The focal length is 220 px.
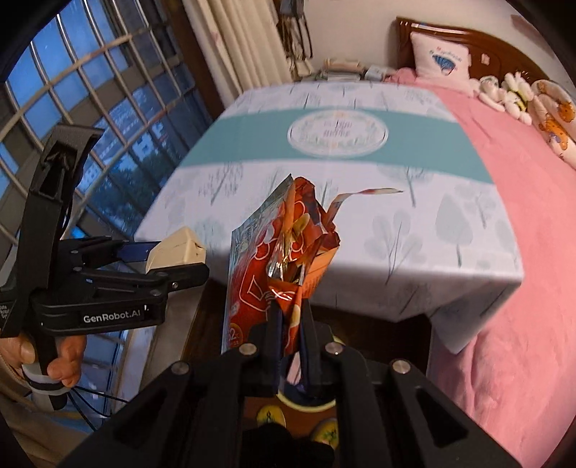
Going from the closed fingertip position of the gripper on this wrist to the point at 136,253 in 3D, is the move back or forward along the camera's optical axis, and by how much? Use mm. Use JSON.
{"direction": "forward", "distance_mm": 38}

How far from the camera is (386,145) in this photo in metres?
0.335

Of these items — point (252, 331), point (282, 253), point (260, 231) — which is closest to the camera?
point (252, 331)

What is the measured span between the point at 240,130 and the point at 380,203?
374mm

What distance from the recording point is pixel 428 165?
0.294 metres

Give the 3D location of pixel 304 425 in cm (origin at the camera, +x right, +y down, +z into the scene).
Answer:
(5.9, 67.2, 63.4)

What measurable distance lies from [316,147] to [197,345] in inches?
36.41

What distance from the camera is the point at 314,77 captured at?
1.054 m

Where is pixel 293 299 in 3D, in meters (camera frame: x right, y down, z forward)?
(0.002, 0.027, 0.112)

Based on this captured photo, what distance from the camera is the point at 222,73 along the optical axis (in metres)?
0.653

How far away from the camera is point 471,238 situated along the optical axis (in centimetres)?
21.7

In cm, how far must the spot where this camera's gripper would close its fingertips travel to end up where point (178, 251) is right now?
9.7

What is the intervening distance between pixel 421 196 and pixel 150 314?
32.9cm

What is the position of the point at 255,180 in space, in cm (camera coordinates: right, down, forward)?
(-5.5, -11.1, 34.7)

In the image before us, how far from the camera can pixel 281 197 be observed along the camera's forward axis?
0.497 ft

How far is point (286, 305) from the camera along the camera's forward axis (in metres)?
0.112

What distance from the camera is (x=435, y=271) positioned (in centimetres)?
21.3

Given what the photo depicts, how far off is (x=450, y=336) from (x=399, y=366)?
0.373 m

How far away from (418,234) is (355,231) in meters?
0.081

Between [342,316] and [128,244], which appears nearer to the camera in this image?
[128,244]

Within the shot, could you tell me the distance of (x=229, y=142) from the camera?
0.440 meters

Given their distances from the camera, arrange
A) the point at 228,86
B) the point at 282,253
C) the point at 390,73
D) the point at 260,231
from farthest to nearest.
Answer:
the point at 390,73 → the point at 228,86 → the point at 260,231 → the point at 282,253

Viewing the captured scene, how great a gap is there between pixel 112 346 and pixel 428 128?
45.23 inches

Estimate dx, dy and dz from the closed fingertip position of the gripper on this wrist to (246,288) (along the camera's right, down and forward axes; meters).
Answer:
(-0.028, -0.011, 0.006)

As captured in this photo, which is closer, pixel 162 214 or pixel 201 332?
pixel 162 214

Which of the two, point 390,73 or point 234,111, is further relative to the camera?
point 390,73

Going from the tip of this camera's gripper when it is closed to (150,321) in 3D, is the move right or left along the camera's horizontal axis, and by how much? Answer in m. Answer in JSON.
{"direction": "left", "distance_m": 0.073}
